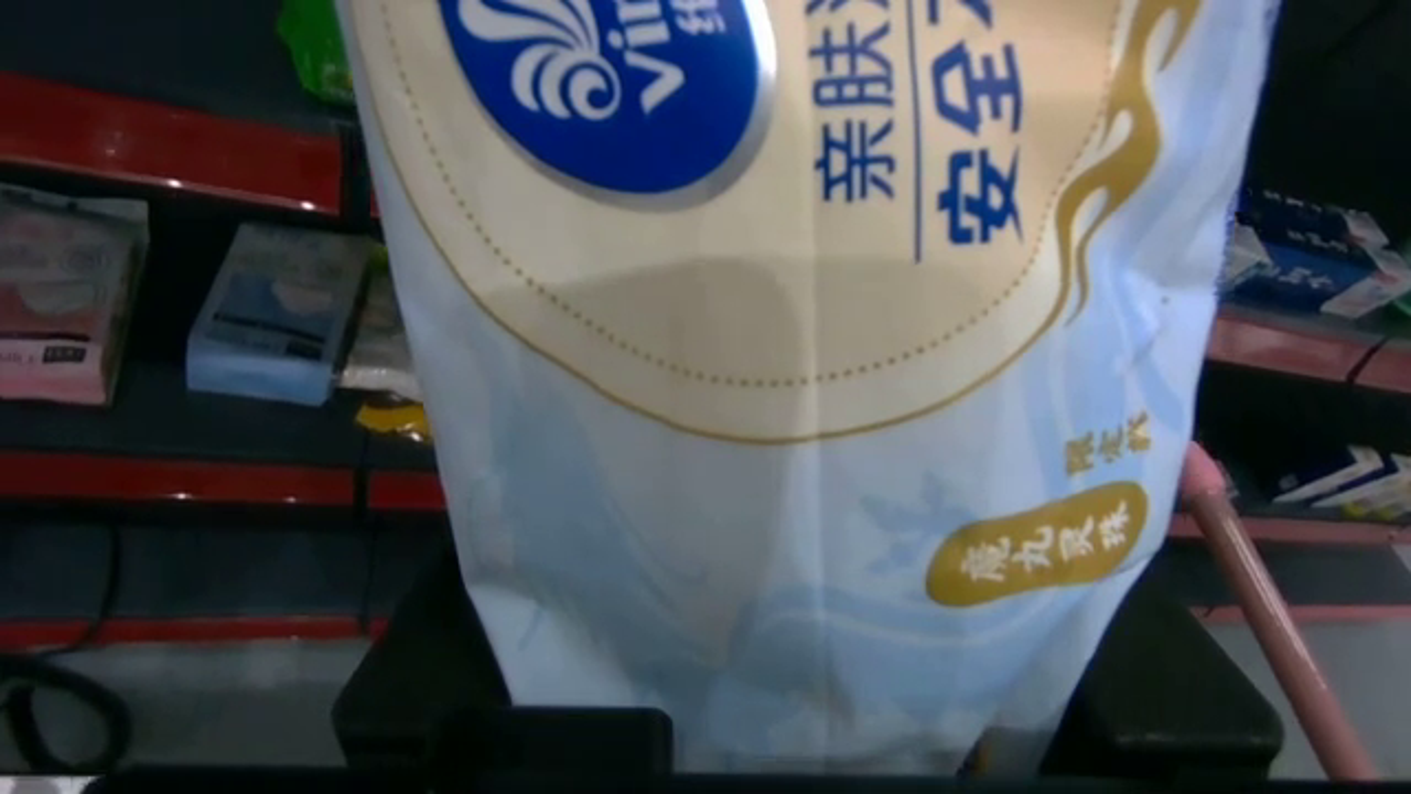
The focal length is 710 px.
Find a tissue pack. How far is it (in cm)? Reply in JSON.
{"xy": [272, 323], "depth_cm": 63.6}
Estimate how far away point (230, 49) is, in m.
0.34
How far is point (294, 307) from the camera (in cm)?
64.8
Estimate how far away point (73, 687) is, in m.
0.88
